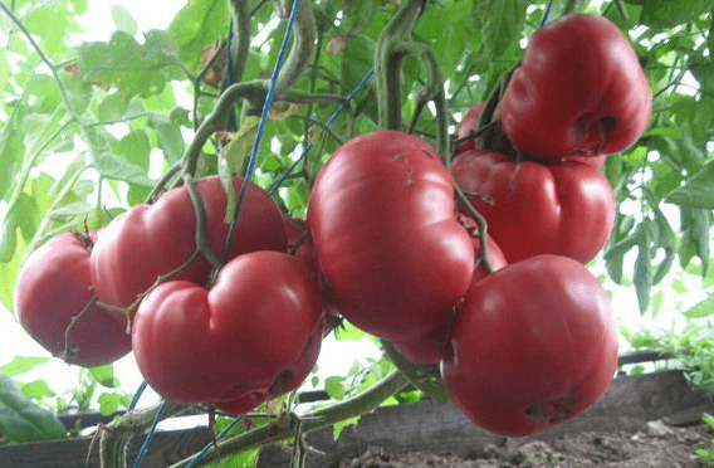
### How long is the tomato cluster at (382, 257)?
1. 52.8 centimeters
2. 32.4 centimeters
2. 32.4 centimeters

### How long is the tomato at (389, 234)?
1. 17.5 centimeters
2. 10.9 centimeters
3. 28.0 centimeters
2. 10.9 centimeters

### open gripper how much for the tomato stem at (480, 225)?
0.5 centimeters.

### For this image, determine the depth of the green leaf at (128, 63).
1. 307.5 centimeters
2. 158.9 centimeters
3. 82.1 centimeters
3. 82.1 centimeters

